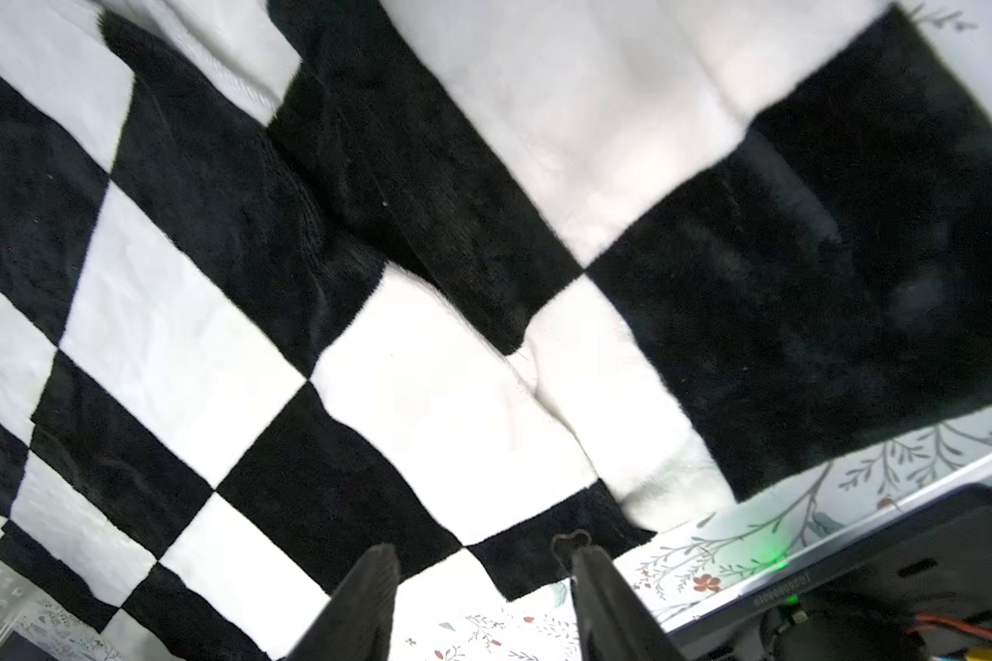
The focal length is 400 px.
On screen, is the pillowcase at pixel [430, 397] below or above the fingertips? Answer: above
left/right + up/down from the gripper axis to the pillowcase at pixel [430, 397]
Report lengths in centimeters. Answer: left by 3.6 cm; down by 3.7 cm
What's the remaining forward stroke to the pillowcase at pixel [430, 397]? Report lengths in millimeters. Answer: 127 mm
